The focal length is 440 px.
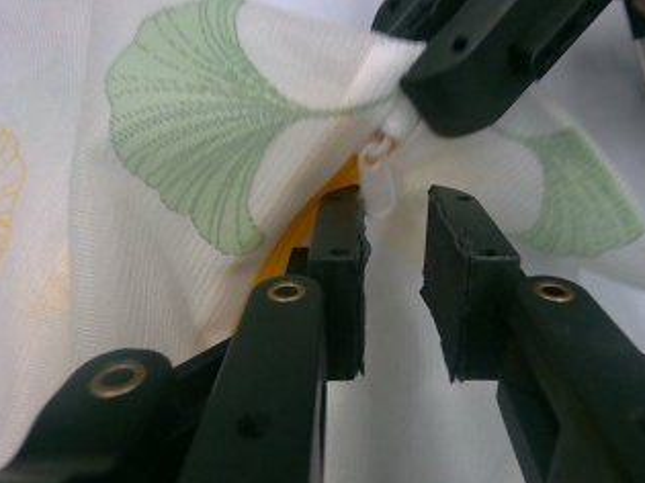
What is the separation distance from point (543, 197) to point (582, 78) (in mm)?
104

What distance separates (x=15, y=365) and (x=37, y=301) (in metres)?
0.018

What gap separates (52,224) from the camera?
14.5 cm

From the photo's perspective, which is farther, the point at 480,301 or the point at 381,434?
the point at 381,434

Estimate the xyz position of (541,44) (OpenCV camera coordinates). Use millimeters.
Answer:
(42, -38, 81)

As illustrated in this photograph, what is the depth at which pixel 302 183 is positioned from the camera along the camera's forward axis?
95mm

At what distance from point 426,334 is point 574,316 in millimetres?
71

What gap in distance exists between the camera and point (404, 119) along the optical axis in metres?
0.095

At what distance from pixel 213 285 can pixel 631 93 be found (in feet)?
0.622

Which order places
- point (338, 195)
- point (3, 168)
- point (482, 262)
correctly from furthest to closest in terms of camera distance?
1. point (3, 168)
2. point (338, 195)
3. point (482, 262)

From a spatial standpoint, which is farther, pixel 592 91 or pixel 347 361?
pixel 592 91

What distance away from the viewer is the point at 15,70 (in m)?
0.182

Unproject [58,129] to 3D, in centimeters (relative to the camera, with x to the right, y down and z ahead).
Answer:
(-9.3, -4.0, 16.6)

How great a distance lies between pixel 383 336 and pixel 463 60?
76mm

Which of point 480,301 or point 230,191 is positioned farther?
point 230,191

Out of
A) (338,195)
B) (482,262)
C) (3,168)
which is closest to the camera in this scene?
(482,262)

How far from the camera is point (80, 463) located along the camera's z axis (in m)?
0.045

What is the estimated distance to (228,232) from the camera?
0.099 m

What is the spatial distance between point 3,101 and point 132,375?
164 mm

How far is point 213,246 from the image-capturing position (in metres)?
0.100

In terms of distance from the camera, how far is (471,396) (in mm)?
119

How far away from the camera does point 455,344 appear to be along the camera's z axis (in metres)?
0.074

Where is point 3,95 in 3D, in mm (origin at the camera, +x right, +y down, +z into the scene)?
(-118, -54, 175)
